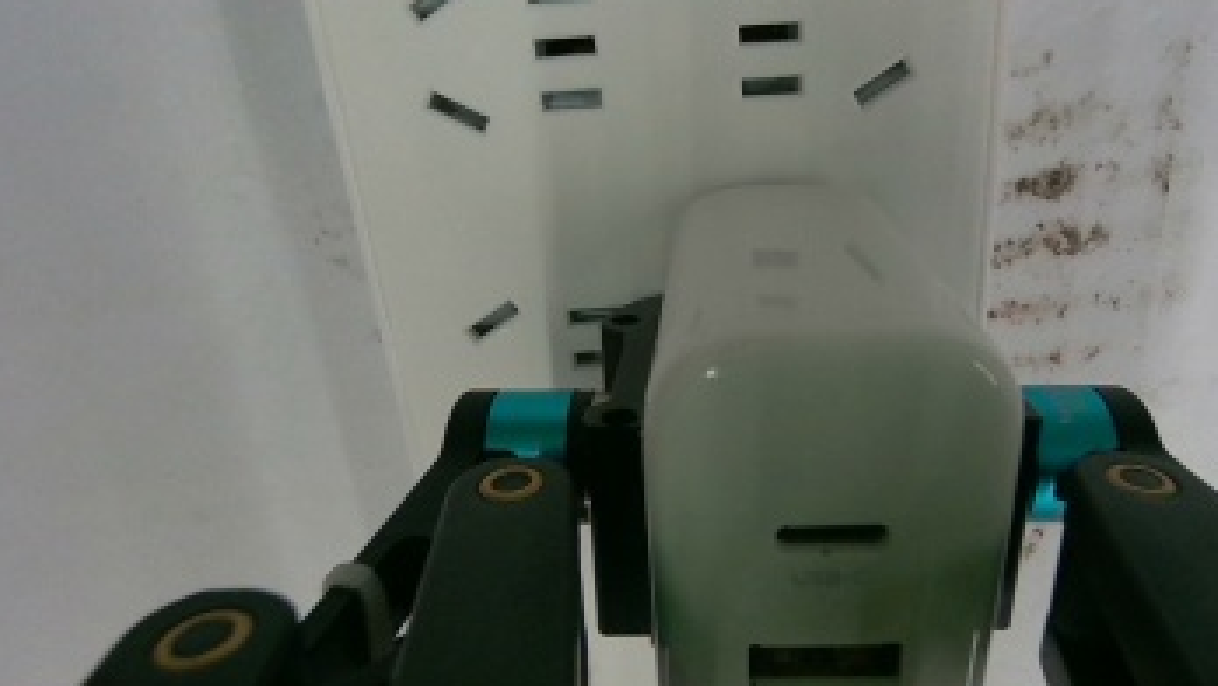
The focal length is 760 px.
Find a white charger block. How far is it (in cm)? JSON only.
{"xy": [831, 425], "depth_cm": 6.1}
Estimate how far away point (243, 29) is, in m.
0.12
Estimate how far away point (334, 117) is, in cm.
9.5
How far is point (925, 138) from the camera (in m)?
0.10
